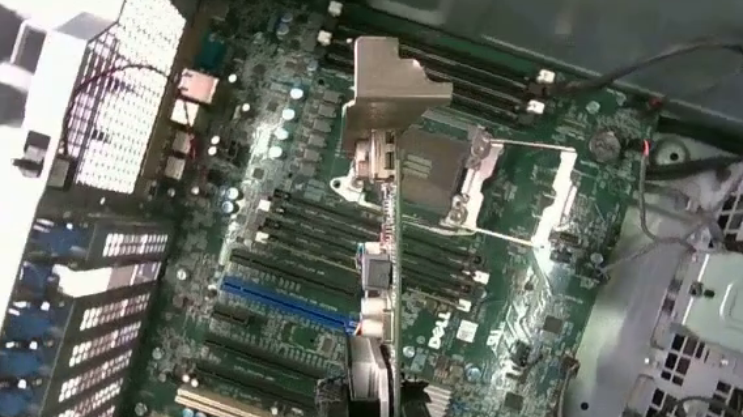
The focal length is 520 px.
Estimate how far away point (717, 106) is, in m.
0.32
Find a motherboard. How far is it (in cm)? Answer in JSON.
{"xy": [518, 181], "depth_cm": 34.6}
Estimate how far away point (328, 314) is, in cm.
35.3
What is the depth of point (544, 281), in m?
0.35
